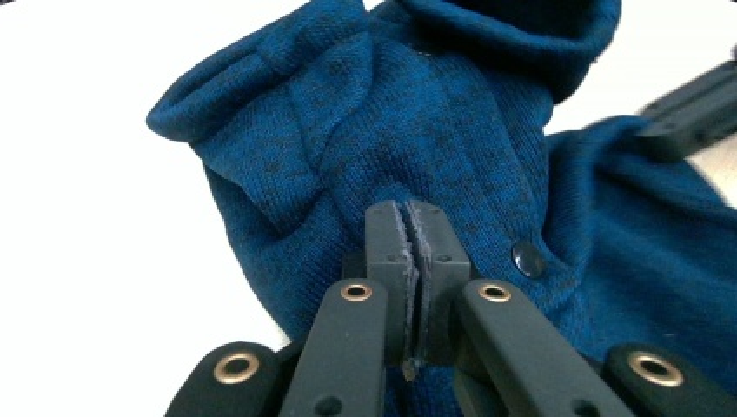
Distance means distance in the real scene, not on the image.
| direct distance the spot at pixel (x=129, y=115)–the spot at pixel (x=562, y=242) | 23 centimetres |
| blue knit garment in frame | true |
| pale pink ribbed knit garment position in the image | pale pink ribbed knit garment not visible |
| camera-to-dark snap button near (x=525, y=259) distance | 10 centimetres |
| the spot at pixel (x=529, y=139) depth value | 12 centimetres |
